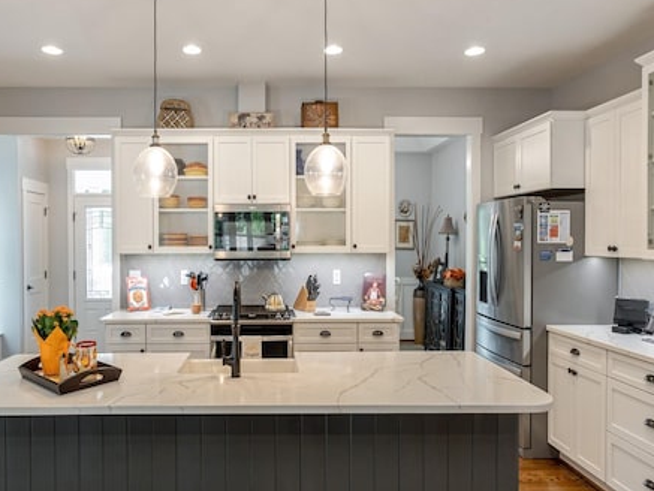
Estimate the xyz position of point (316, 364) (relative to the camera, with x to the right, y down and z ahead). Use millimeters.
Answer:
(-50, 556, 2501)

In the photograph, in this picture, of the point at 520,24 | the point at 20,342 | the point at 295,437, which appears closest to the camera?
the point at 295,437

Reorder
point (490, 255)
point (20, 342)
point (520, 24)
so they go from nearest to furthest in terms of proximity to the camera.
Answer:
1. point (520, 24)
2. point (490, 255)
3. point (20, 342)

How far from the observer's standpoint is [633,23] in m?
3.28

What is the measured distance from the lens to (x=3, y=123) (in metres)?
4.51

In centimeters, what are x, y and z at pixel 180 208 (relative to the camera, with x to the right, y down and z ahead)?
(-123, -31, 444)

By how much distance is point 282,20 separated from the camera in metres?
3.20

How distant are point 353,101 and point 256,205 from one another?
1.27 m

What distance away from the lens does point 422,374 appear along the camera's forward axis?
7.63ft

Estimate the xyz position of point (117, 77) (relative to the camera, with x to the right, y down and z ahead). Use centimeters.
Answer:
(-171, -137, 430)

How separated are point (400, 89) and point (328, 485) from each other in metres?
3.52

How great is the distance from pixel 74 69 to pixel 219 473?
341 centimetres

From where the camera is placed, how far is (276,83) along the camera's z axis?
455 cm

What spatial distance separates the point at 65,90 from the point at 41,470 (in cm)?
356

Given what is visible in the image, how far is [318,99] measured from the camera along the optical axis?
182 inches

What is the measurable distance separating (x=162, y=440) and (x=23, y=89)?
12.6 ft

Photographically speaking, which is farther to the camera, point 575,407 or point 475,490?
point 575,407

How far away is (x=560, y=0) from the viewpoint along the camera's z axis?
2.96 metres

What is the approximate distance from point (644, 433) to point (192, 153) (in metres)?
3.67

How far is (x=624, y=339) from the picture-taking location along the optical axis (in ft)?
10.6

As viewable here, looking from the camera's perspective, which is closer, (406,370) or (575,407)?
(406,370)

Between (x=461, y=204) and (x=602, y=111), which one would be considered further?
(x=461, y=204)

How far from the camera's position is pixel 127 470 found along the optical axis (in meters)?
2.04
